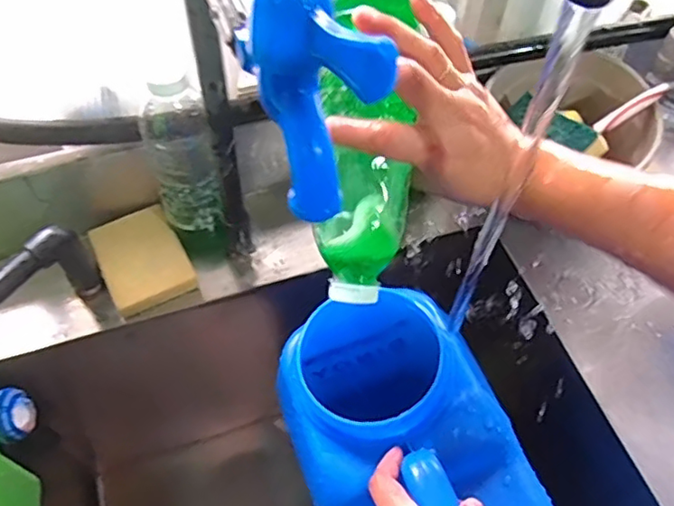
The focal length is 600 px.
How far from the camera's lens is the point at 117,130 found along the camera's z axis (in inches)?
21.50

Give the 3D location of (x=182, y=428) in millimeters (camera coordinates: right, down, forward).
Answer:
(-228, 260, 896)

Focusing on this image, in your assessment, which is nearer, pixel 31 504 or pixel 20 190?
pixel 31 504

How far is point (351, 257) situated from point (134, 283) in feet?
0.915

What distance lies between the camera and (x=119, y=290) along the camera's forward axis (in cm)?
56.1

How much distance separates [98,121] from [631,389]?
0.532 meters

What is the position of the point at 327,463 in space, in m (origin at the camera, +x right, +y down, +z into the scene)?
(-0.007, 0.154, 0.443)

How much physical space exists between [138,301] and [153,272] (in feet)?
0.110

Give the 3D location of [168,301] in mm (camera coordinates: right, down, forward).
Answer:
(-160, 46, 575)

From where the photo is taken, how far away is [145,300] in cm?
55.8

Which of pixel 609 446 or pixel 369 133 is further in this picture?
pixel 609 446

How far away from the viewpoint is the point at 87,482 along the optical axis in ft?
2.553

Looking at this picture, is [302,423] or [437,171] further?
[302,423]

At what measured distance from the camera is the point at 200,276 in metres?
0.597

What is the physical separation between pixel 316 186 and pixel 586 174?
22.4cm

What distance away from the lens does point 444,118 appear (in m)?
0.353

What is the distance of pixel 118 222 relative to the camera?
60.3 cm

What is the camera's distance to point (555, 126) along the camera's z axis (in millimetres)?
589

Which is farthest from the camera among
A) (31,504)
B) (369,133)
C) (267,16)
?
(31,504)

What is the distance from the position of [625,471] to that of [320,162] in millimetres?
442

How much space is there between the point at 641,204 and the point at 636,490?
27.8 centimetres

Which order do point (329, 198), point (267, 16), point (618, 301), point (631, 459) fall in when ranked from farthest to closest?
1. point (618, 301)
2. point (631, 459)
3. point (329, 198)
4. point (267, 16)

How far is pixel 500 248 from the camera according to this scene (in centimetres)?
62.1
